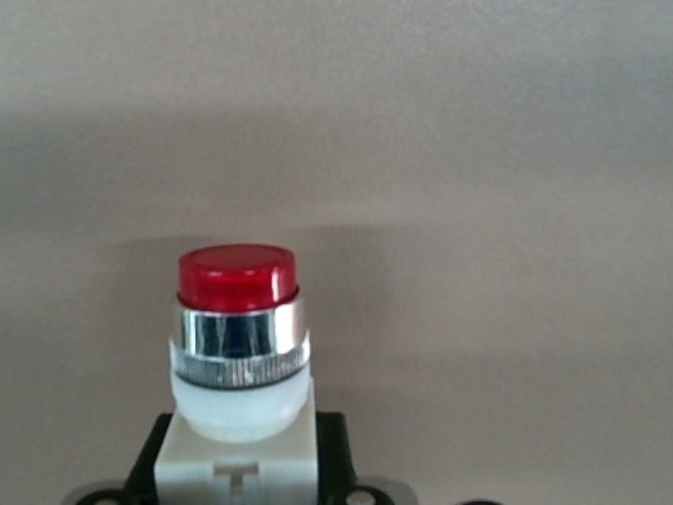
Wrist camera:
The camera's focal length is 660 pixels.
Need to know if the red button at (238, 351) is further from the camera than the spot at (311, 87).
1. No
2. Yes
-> 1.
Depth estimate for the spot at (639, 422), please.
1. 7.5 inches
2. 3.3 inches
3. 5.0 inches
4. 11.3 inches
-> 1.
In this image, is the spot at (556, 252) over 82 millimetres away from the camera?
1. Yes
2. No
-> 1.
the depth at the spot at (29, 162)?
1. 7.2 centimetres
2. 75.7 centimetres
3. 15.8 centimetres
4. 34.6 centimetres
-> 3.
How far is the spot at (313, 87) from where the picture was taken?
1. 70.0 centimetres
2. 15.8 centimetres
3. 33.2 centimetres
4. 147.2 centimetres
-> 2.
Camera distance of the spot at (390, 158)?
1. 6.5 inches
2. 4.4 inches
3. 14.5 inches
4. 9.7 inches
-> 1.
